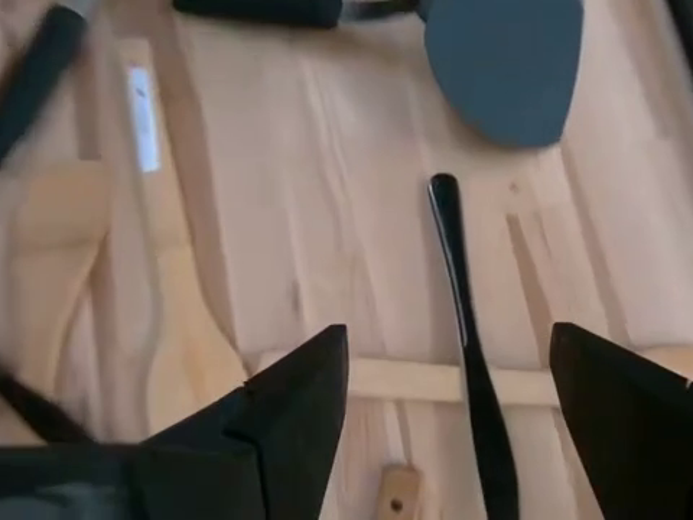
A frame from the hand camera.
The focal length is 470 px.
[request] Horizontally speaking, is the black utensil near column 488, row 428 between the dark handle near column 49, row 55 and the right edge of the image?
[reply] Yes.
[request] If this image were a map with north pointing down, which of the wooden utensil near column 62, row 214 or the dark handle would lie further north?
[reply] The wooden utensil.
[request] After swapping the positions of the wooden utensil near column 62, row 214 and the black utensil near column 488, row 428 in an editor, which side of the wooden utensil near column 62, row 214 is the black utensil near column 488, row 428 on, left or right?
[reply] Left.
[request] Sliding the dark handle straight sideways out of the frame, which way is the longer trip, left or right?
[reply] Right.
